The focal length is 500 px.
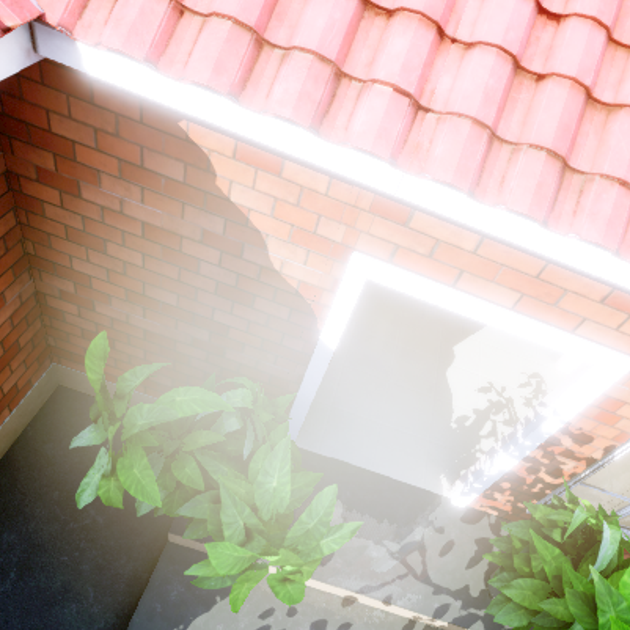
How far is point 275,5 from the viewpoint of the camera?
206 centimetres

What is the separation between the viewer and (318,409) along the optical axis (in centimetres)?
469

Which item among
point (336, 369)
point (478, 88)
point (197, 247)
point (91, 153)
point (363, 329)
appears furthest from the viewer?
point (363, 329)

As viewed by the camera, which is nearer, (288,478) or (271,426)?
(288,478)

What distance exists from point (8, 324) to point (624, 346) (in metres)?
3.93

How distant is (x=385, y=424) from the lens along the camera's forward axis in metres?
4.74

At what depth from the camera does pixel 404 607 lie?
3.70 m

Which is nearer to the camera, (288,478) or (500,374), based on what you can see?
(288,478)

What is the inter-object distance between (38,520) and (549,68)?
4.39 meters

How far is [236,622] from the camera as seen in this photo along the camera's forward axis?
11.8 ft

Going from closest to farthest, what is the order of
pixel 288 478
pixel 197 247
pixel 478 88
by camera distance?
pixel 478 88
pixel 288 478
pixel 197 247

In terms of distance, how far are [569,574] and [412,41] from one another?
293cm

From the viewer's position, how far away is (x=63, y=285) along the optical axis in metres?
3.65

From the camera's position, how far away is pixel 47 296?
3.79m

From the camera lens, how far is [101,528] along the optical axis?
156 inches

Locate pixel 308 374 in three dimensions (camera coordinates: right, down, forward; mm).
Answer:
(-29, 429, 3580)

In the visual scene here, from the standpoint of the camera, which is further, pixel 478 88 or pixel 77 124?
pixel 77 124

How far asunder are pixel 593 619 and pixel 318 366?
213cm

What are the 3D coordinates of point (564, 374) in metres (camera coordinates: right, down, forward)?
(3.02, 0.72, 5.78)

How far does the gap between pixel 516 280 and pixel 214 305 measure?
190cm

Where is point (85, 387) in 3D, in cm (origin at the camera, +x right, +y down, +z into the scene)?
(-198, 64, 458)

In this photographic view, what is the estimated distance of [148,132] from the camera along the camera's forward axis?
8.60 feet

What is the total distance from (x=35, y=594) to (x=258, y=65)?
12.2ft
